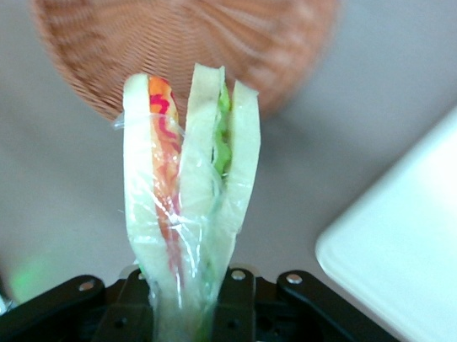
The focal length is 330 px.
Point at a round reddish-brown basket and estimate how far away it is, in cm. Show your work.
Position in the image: (126, 7)
Edge pixels: (39, 28), (330, 28)
Apparent span = 330 - 39 = 291 px
Actual span ≈ 28.0 cm
Depth = focal length · actual span / apparent span = 330 · 28.0 / 291 = 31.8 cm
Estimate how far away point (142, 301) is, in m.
0.10
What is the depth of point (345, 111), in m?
0.32
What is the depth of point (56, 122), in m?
0.42
